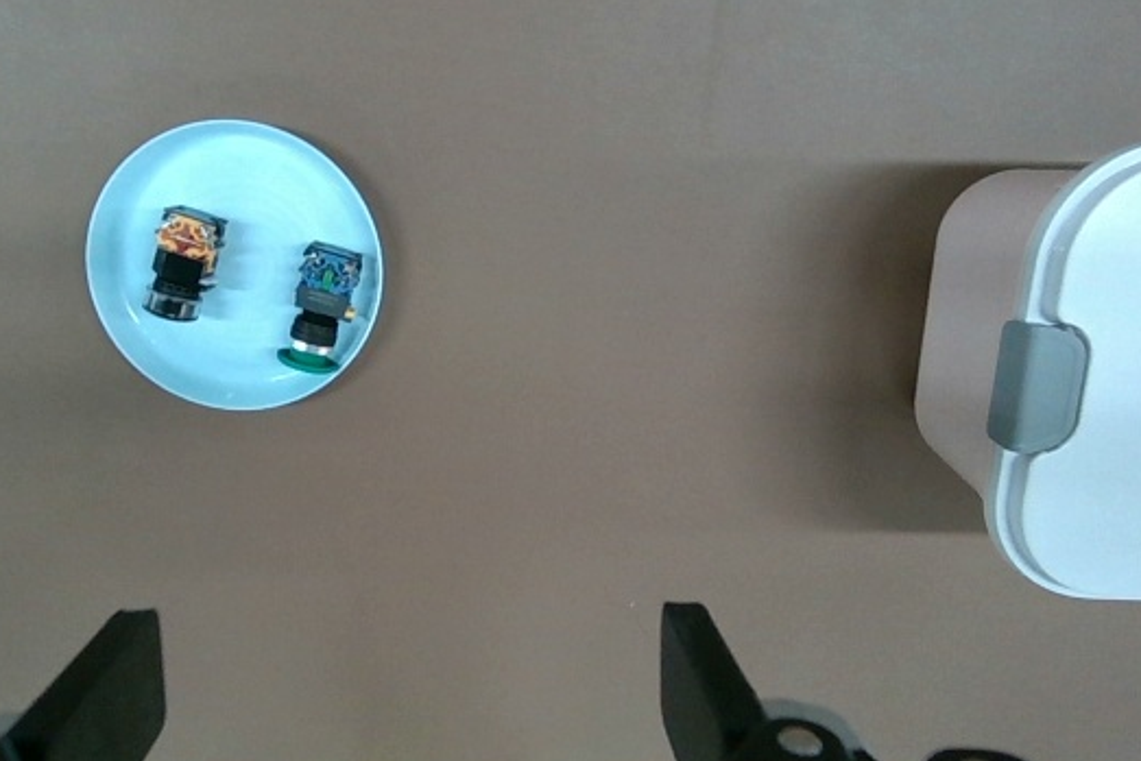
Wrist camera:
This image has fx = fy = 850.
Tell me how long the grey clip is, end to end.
66mm.
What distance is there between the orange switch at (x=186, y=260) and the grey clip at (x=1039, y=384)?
468mm.
